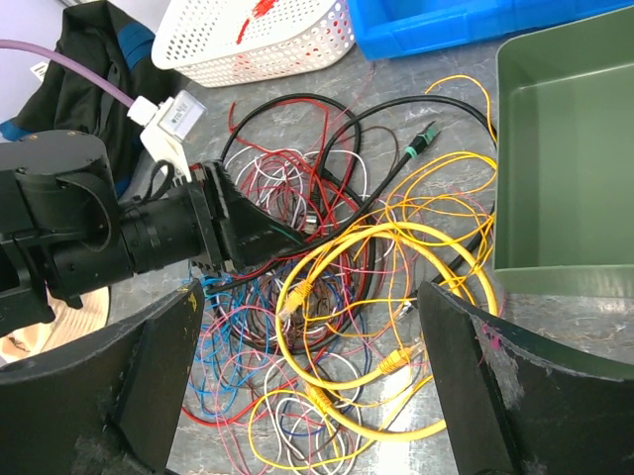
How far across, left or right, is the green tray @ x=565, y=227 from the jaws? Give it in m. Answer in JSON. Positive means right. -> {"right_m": 0.194}
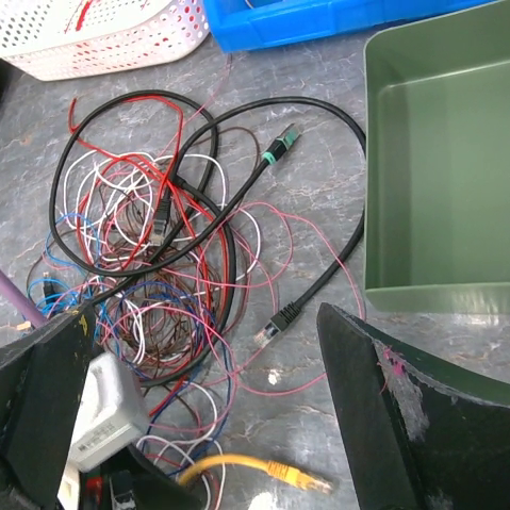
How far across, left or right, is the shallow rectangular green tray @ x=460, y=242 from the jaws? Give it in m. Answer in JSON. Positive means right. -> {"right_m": 0.176}
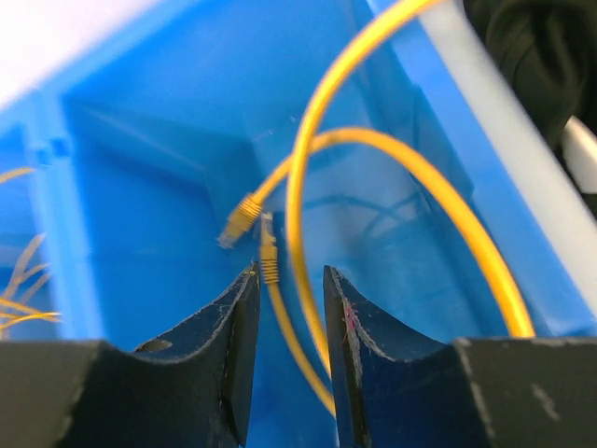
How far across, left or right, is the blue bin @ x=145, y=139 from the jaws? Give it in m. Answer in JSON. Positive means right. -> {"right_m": -0.082}
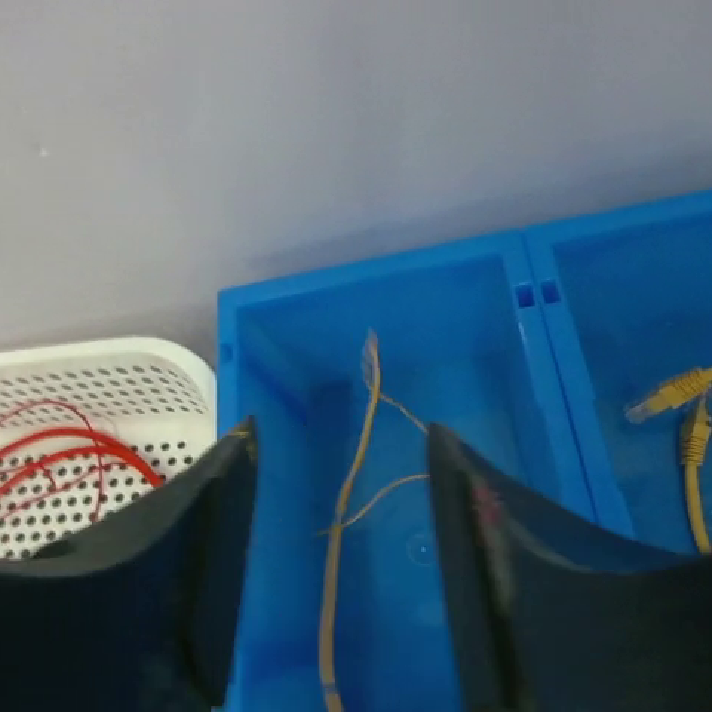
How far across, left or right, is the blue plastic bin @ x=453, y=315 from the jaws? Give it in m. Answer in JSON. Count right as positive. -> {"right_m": 0.057}
